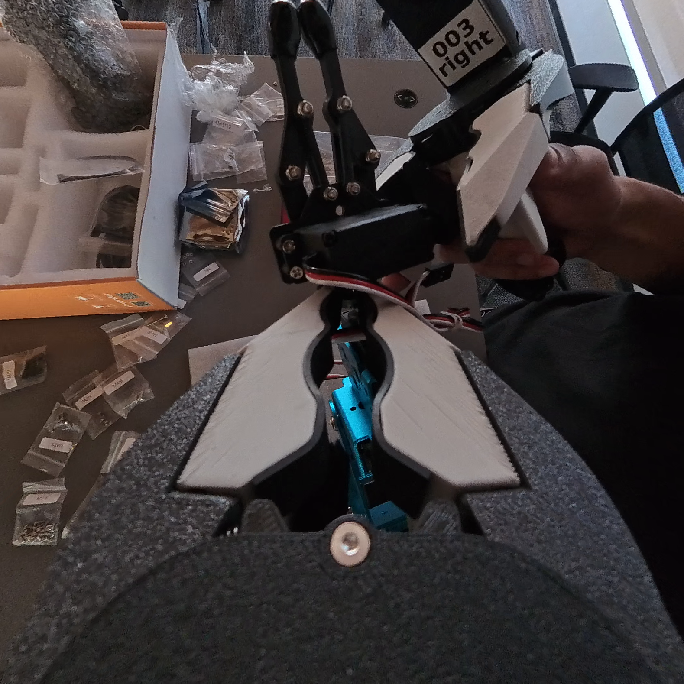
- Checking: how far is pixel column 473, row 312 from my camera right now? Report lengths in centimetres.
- Estimated at 41.9cm.
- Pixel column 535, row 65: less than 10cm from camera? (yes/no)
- no
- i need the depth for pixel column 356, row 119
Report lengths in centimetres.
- I'd say 13.3cm.
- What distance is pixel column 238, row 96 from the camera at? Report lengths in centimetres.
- Its depth is about 46.6cm.
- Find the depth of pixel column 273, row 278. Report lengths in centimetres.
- I'd say 42.0cm.
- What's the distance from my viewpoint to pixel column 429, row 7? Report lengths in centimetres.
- Around 16.7cm.
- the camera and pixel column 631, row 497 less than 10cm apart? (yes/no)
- no
